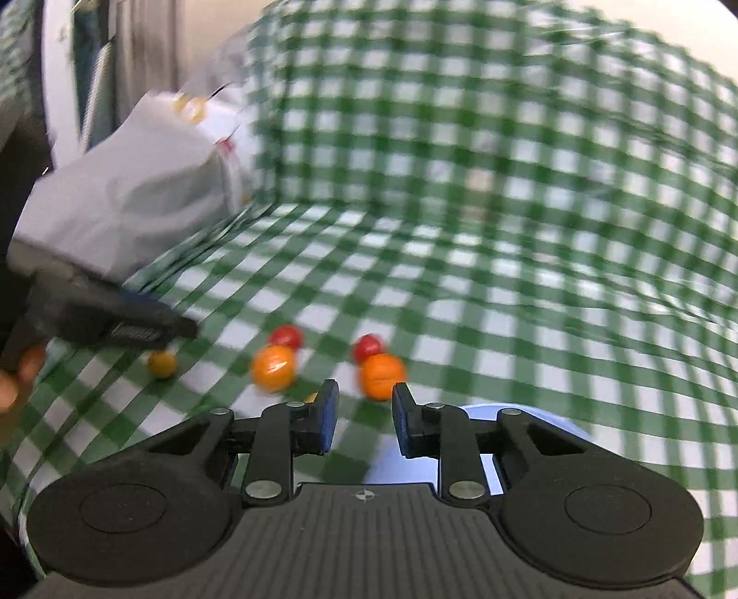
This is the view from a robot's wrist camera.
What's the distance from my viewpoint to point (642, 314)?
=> Depth: 14.0 inches.
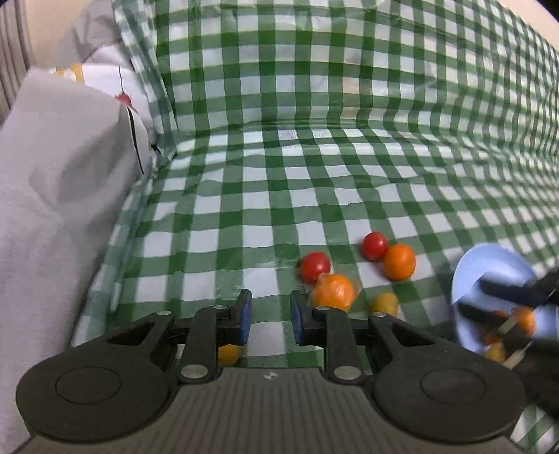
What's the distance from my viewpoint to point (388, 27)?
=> Depth: 13.1 inches.
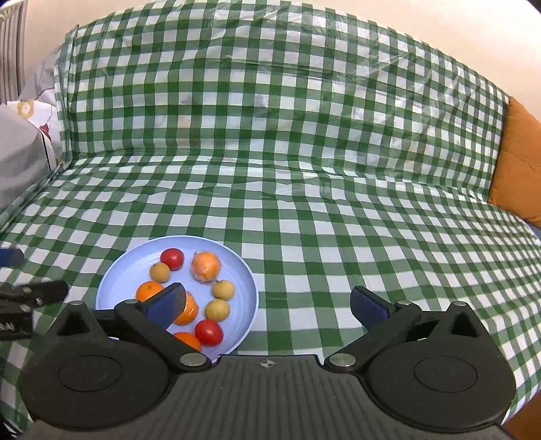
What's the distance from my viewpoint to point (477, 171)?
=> Depth: 25.1 inches.
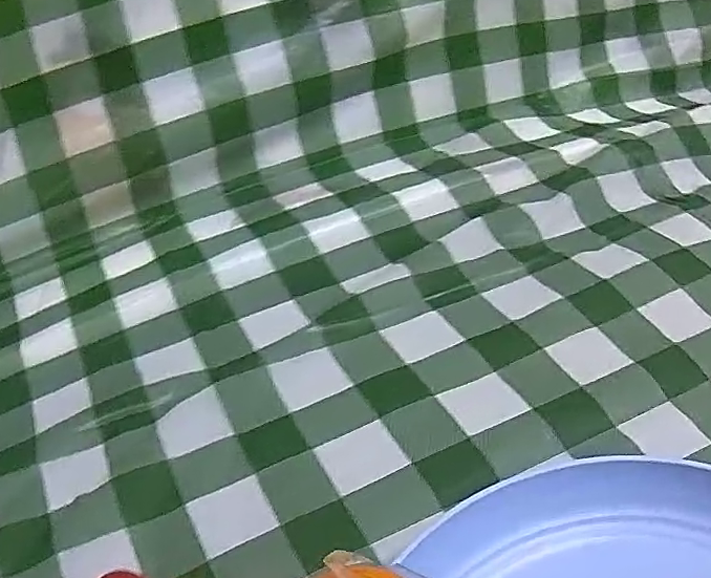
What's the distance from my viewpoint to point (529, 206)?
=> Depth: 19.0 inches.
